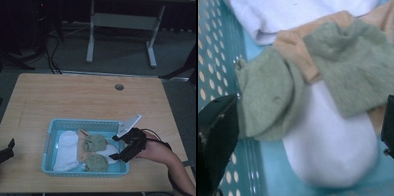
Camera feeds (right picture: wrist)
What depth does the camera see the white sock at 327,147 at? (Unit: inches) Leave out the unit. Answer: 7.2
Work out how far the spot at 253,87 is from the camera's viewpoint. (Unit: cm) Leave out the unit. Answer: 19.4
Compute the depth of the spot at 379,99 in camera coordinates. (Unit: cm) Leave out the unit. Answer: 17.9
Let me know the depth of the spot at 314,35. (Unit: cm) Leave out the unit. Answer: 17.5
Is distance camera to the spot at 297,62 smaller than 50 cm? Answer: Yes.
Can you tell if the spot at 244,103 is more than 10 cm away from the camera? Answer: Yes.
